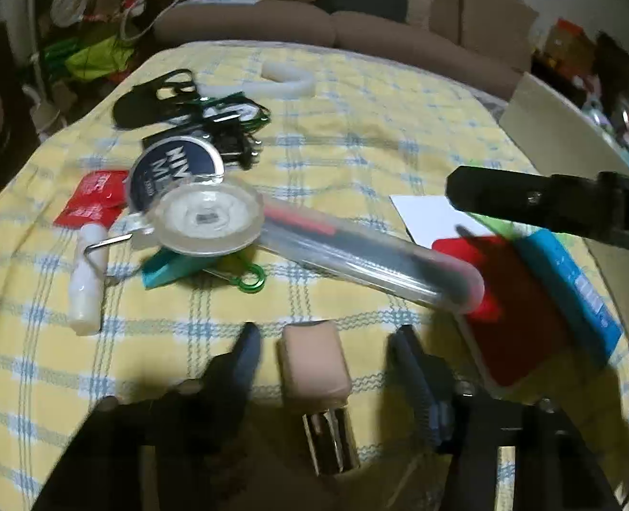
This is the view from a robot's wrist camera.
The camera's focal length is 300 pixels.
Q1. How far from the camera would you say the surface at (501, 188) is?
A1. approx. 92 mm

Q2. How far from the camera would you say the surface at (403, 78) is?
A2. approx. 347 mm

Q3. How far from the camera would you say the surface at (406, 46) is?
A3. approx. 770 mm

